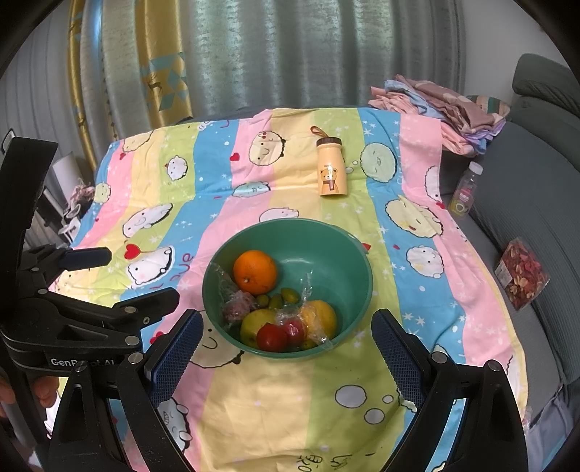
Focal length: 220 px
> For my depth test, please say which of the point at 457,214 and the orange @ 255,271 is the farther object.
The point at 457,214
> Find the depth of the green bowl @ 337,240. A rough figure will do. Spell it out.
Thirty-two centimetres
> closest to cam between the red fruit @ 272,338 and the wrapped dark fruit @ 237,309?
The red fruit
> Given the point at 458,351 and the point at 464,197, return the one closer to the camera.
The point at 458,351
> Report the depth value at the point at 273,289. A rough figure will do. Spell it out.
Thirty-three centimetres
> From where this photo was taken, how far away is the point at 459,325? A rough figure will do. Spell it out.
Twenty-six centimetres
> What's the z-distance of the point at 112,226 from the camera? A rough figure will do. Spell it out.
Fifty-two centimetres
